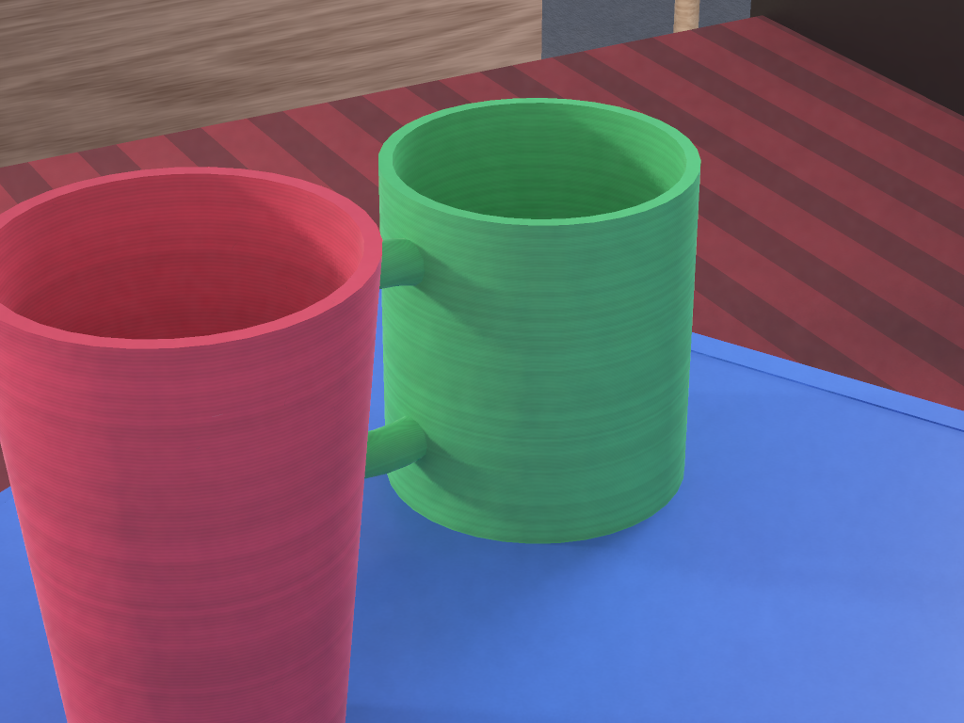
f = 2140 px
Query: Let me know the depth of pixel (1, 215).
Result: Maybe 358 mm.
Query: How far away from the viewer does the mug @ (536, 316) sit?
Result: Its depth is about 440 mm.
Query: From this vantage point, how far off is pixel (488, 218)?
Result: Depth: 433 mm.
Query: Pixel (191, 210) — depth?
Result: Approximately 376 mm.
Query: I need to know: is pixel (245, 148) nearer the camera than pixel (444, 257) is?
Result: No.
Query: Can you measure pixel (444, 257) to the mug @ (536, 316)?
Result: Straight line: 22 mm.
